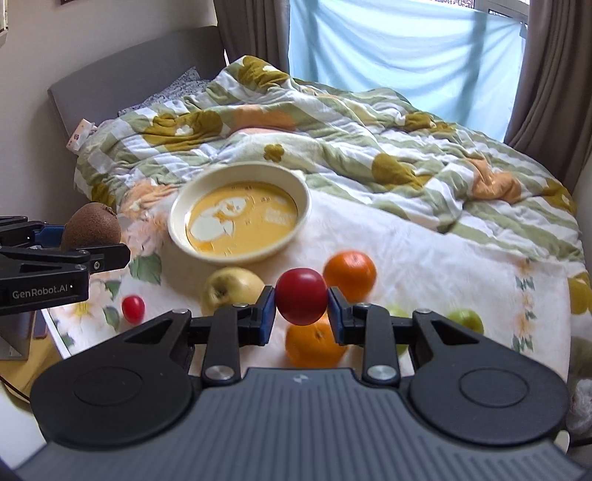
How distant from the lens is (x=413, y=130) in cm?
95.9

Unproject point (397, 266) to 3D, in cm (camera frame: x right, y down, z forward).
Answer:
(11.6, 4.7, 31.1)

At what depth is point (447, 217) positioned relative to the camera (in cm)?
58.5

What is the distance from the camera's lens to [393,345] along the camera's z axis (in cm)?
6.9

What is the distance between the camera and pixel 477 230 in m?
0.59

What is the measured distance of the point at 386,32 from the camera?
108.7 cm

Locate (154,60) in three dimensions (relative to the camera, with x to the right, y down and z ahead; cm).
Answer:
(-72.1, -83.0, 104.5)

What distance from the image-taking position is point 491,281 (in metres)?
0.29

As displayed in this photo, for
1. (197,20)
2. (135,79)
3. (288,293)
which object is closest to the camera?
(288,293)

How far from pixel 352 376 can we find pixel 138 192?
0.85 meters

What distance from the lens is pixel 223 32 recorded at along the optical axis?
1.30m

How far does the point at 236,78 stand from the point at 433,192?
923mm

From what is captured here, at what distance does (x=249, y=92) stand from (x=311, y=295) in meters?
1.08

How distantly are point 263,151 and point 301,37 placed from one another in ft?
3.36

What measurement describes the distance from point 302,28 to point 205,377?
1.69m

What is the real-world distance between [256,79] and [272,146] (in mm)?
430

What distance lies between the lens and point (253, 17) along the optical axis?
114.8 centimetres

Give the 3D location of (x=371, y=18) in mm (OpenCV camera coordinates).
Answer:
(367, -1062, 1071)

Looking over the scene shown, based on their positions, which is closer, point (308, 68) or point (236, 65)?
point (236, 65)

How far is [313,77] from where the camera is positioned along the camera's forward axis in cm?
146.8

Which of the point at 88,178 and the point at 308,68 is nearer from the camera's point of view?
the point at 88,178

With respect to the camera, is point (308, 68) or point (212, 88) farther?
point (308, 68)

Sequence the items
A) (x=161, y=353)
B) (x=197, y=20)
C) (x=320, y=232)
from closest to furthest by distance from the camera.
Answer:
(x=161, y=353) → (x=320, y=232) → (x=197, y=20)
